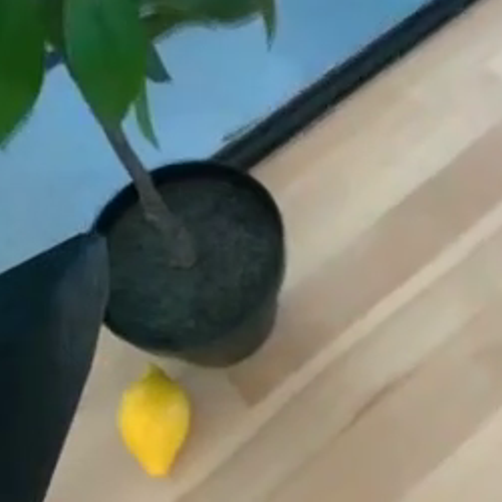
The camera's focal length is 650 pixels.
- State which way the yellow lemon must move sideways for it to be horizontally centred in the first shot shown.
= right
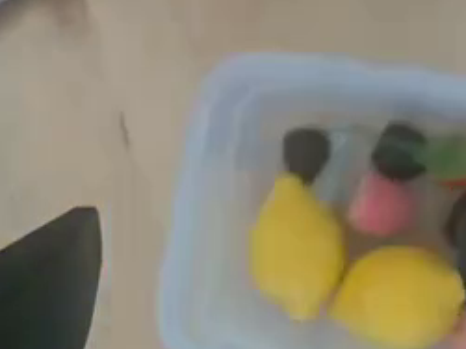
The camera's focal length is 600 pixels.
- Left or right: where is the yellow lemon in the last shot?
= right
